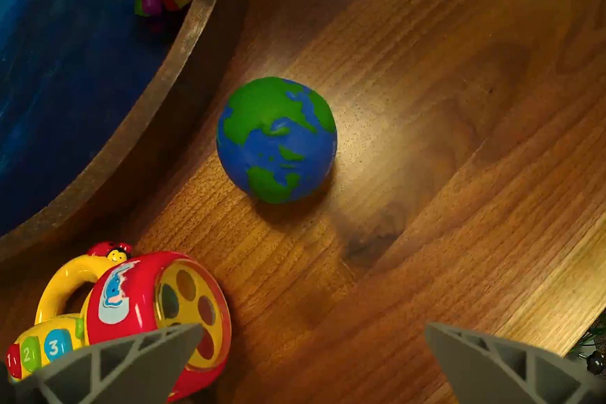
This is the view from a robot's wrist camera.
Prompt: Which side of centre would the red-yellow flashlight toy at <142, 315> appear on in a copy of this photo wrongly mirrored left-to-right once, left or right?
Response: right

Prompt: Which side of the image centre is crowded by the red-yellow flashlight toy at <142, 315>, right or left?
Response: left

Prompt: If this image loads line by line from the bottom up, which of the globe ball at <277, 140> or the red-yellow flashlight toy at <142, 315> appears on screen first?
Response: the red-yellow flashlight toy

